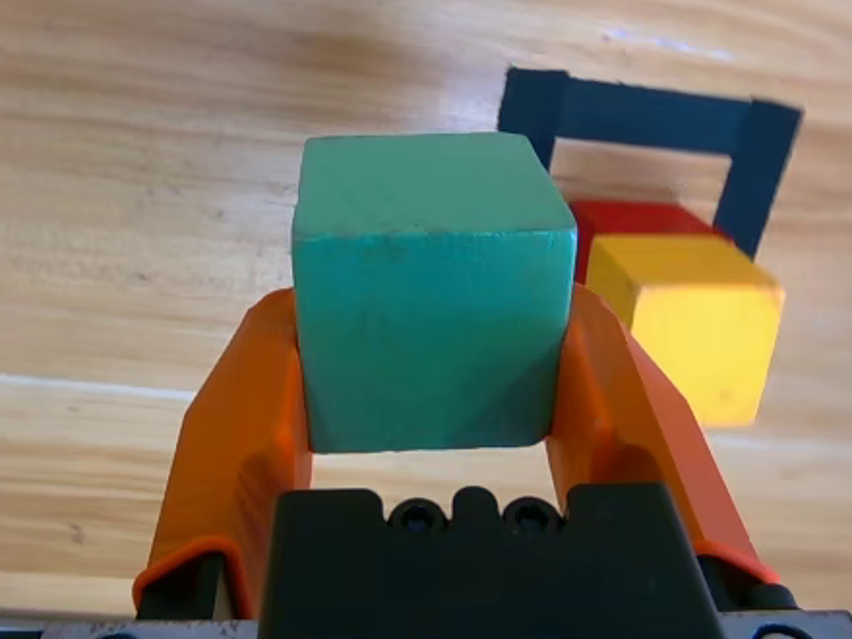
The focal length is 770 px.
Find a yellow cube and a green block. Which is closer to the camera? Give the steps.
Yellow cube: at (701, 310), depth ≈ 19.1 cm
Green block: at (430, 239), depth ≈ 10.2 cm
Compare the depths: 10.2 < 19.1
Closer to the camera: green block
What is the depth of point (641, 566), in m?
0.071
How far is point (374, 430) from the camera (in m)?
0.118
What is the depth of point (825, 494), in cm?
31.6
